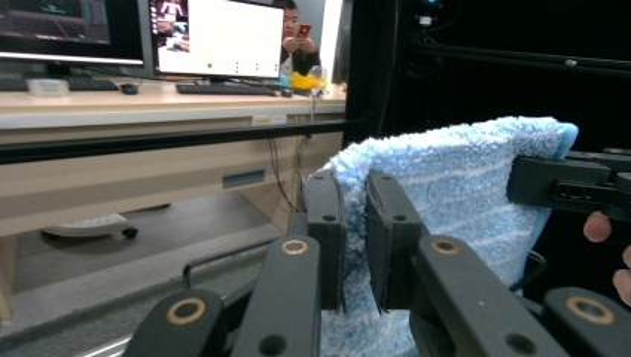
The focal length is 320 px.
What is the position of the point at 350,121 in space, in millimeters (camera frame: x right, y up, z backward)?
(140, 235, -1322)

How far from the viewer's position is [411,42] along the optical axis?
128.5cm

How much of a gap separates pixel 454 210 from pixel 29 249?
191.5 centimetres

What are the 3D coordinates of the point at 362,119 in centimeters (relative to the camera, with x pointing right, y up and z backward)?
(19.7, 25.1, -137.5)

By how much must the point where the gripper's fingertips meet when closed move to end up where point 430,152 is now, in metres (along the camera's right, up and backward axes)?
(0.037, 0.018, -0.016)

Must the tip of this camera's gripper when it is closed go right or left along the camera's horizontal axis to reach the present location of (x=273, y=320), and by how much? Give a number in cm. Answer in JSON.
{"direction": "left", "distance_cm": 1.7}

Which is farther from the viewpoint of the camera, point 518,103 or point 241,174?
point 241,174

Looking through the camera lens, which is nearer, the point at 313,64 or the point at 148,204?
the point at 148,204

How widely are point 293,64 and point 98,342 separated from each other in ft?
5.409

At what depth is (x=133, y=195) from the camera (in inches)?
48.82

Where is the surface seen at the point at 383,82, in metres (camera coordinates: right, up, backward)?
(0.273, 0.392, -1.313)

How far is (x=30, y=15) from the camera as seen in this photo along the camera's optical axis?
1163mm

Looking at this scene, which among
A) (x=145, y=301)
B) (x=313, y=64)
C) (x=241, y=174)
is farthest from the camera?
(x=313, y=64)

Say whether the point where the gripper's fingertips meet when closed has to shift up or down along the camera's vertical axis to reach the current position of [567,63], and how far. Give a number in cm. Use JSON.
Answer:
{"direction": "up", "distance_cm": 33.6}

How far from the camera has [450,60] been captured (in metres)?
1.244

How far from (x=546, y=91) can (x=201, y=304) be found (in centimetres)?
123.6

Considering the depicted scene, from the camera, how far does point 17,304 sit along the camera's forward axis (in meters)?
1.180

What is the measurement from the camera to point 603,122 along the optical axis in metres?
0.906

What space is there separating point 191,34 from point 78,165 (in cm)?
75.0

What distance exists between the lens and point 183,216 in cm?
184.0

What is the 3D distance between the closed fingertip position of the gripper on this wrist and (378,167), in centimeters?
1.8

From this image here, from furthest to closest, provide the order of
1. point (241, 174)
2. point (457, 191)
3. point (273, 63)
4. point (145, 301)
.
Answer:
point (273, 63), point (241, 174), point (145, 301), point (457, 191)

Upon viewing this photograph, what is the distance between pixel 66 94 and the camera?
1080 mm

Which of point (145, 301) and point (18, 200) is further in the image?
point (145, 301)

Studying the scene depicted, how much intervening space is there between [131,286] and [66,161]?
0.566 meters

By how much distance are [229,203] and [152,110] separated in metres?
1.005

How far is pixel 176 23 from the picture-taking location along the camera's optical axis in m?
1.403
